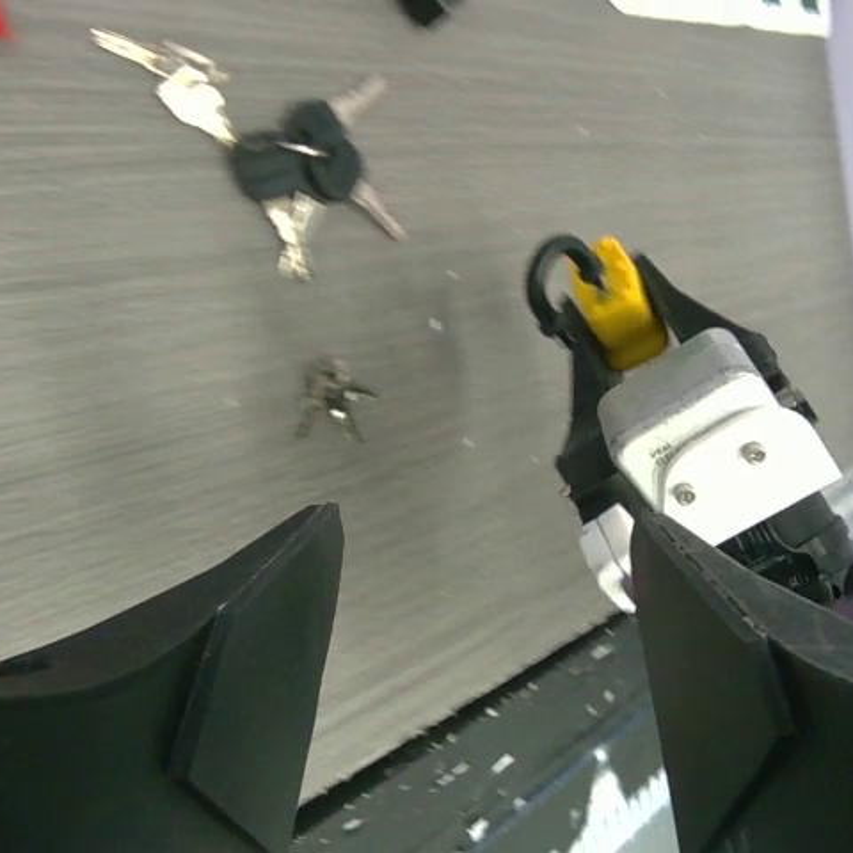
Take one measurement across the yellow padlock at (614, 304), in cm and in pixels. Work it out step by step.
Real size ≈ 2.6 cm
Endpoints: (585, 319), (643, 290)
Apparent size = √((643 − 585)² + (319 − 290)²) = 65 px
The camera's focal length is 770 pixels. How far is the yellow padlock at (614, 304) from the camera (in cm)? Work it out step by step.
Depth = focal length × real size ÷ apparent size = 770 × 2.6 ÷ 65 = 30.8 cm
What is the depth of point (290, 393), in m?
0.332
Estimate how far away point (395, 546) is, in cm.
36.6
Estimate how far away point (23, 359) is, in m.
0.265
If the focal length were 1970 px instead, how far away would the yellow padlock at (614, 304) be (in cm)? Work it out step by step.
Depth = focal length × real size ÷ apparent size = 1970 × 2.6 ÷ 65 = 78.8 cm
